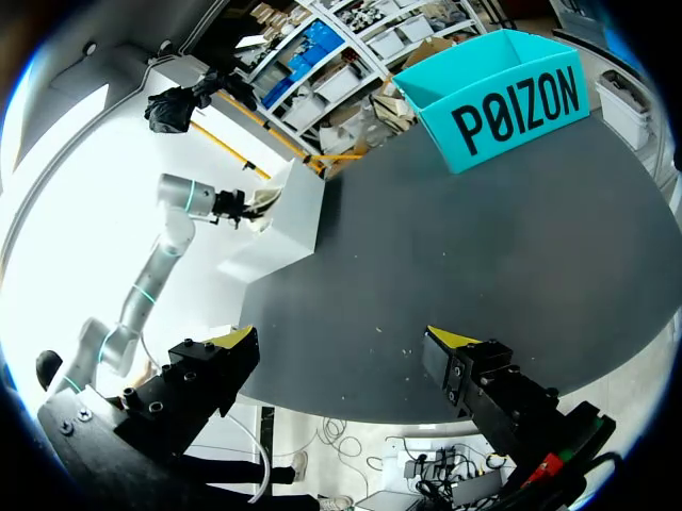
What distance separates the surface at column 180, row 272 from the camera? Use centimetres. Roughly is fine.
128 centimetres
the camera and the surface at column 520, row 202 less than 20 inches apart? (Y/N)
Y
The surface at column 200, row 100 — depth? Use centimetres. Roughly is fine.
134 centimetres
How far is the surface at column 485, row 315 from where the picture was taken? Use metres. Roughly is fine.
0.25 metres
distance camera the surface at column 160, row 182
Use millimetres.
435 millimetres
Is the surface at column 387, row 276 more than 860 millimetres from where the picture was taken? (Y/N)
N
